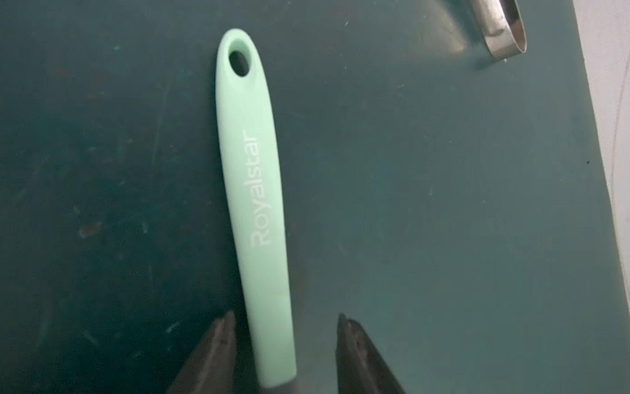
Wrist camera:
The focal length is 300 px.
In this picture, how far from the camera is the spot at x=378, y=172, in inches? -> 5.6 inches
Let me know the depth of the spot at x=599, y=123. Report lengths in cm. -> 35.0 centimeters
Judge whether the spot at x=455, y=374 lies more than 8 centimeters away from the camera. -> yes
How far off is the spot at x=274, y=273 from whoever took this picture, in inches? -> 4.0 inches
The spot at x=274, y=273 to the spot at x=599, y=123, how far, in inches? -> 16.4 inches
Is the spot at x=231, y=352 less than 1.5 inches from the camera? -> no
